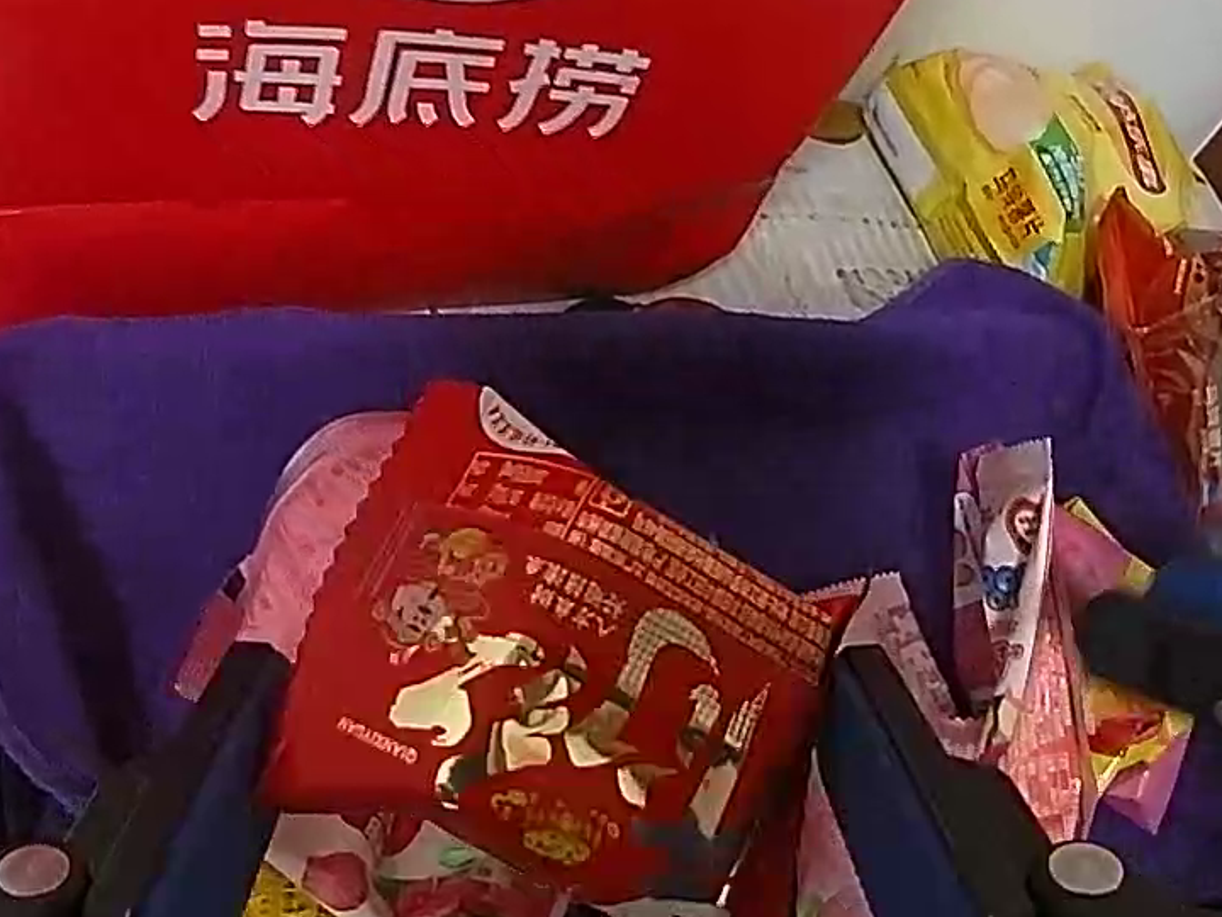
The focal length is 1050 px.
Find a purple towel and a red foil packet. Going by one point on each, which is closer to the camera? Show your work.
Purple towel: at (78, 478), depth ≈ 21.1 cm
Red foil packet: at (532, 661), depth ≈ 9.7 cm
Depths: 9.7 < 21.1
Closer: red foil packet
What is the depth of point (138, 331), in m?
0.215
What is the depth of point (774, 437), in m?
0.285
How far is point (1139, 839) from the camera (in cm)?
25.0
